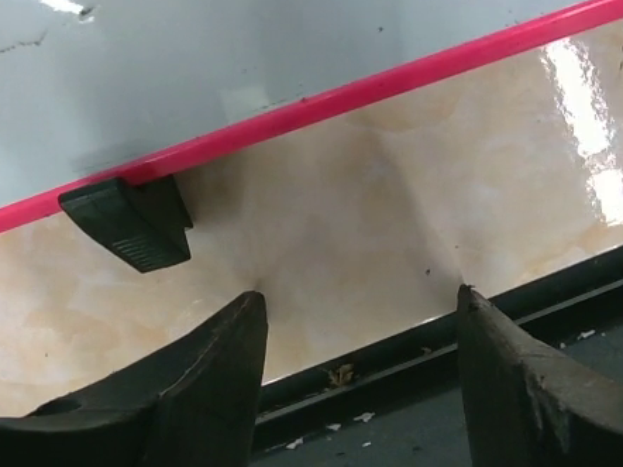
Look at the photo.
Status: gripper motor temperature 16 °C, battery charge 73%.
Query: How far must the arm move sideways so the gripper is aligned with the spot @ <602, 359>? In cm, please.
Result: 6.8 centimeters right
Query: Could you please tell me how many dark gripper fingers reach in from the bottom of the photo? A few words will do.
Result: Two gripper fingers
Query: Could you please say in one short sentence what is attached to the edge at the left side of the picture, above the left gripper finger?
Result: It is a small dark clip-like piece with ridges on it.
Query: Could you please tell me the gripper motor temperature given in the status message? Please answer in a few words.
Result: 16 °C
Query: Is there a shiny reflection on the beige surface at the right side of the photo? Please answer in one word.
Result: Yes
